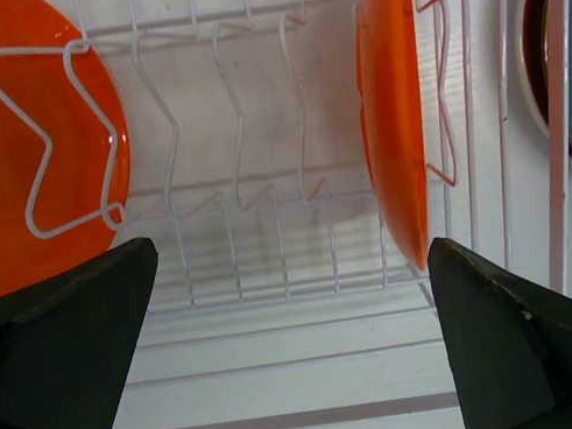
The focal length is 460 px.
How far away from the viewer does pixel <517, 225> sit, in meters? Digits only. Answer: 0.295
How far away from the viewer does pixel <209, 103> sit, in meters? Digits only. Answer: 0.269
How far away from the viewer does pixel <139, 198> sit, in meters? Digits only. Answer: 0.285
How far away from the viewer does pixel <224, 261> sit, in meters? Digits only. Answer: 0.299
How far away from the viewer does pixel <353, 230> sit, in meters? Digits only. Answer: 0.293
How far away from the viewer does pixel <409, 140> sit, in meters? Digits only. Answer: 0.140
